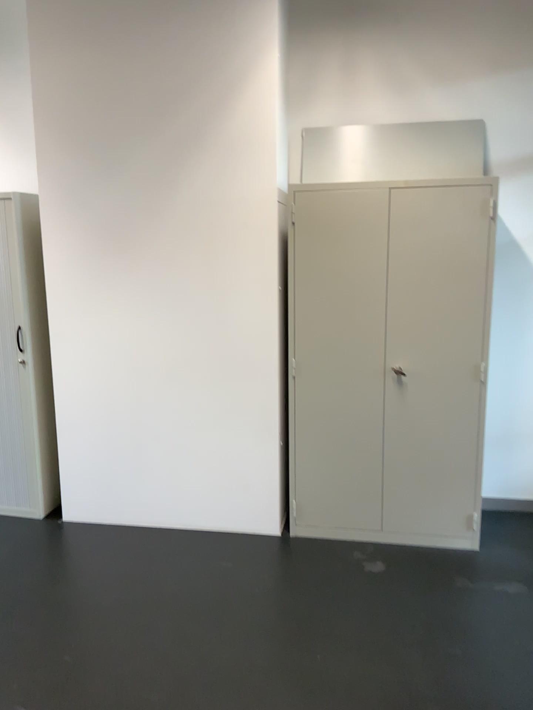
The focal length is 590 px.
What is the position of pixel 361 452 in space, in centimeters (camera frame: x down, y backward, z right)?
(56, -313, 51)

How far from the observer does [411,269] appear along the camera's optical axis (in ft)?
9.58

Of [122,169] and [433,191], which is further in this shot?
[122,169]

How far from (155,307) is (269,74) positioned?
1.32 meters

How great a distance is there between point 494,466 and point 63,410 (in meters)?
2.55

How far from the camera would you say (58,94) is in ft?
10.1

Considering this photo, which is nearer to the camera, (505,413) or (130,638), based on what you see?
(130,638)

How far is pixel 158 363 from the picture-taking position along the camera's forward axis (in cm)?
326

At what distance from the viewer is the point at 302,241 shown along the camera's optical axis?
2.98 meters

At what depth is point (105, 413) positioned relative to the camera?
11.0ft

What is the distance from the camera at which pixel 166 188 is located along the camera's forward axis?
3.08 metres

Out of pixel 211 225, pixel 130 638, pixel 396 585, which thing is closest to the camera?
pixel 130 638

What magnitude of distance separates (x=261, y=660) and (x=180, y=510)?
4.03 ft

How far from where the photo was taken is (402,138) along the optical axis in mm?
3283

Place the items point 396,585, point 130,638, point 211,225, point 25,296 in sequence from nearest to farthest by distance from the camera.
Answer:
point 130,638
point 396,585
point 211,225
point 25,296

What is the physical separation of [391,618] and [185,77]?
2.73 m

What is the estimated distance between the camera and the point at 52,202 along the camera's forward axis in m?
3.20

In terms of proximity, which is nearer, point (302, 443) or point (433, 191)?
point (433, 191)

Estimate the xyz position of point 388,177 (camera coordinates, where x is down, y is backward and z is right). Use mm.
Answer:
(-933, -3248, 677)

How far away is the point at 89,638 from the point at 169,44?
277 centimetres

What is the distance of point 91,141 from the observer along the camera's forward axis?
311 centimetres

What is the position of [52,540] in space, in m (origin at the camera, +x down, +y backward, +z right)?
(1.07, -3.27, -1.17)

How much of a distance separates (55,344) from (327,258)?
1599 millimetres
